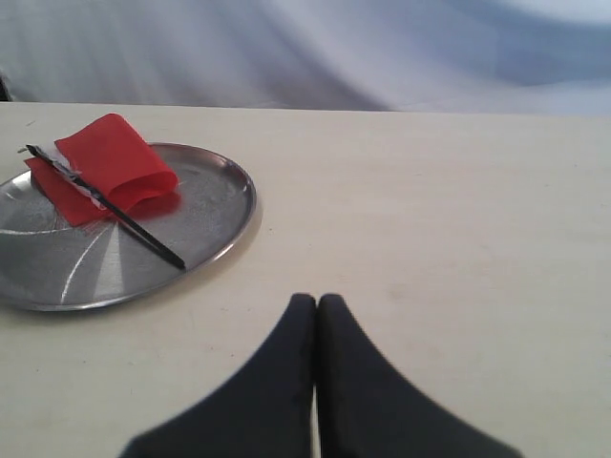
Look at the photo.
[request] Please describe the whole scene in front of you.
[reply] A round metal tray sits on the left side of a pale tabletop, holding a red cloth and a thin dark stick-like object. The rest of the table is empty, and a pale bluish-white sheet hangs behind it. The dark tips of your gripper reach in from the bottom of the view.
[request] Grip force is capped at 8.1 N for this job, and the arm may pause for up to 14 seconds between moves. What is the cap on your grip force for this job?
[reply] My grip force is capped at 8.1 N.
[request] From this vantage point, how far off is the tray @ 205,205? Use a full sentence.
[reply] In this image, the depth of the tray @ 205,205 is roughly 449 mm.
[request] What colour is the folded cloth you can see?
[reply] Bright red.
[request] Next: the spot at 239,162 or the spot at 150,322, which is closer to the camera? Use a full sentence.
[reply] The nearer to the camera, of the spot at 239,162 and the spot at 150,322, is the spot at 150,322.
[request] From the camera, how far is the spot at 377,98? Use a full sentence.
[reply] Measured from the camera, the spot at 377,98 is 787 mm away.
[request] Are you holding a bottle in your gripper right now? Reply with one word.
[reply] No
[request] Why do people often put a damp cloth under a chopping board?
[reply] It stops the board from sliding around while they cut.
